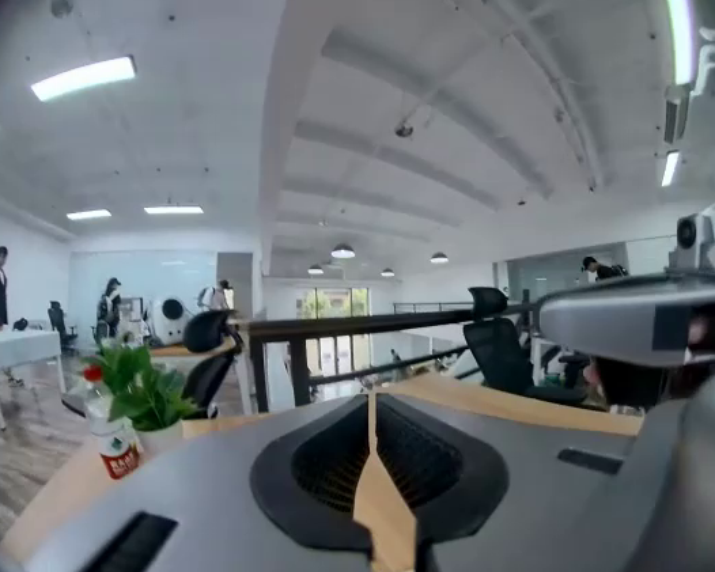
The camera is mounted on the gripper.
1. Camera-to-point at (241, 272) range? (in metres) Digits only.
4.97
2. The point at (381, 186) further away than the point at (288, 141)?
yes
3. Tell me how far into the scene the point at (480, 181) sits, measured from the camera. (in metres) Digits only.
4.02
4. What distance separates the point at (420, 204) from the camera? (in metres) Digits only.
5.39
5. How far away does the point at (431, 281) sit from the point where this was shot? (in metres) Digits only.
7.38
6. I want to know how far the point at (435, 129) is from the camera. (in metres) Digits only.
2.73
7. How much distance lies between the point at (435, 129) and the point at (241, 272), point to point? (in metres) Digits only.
5.22
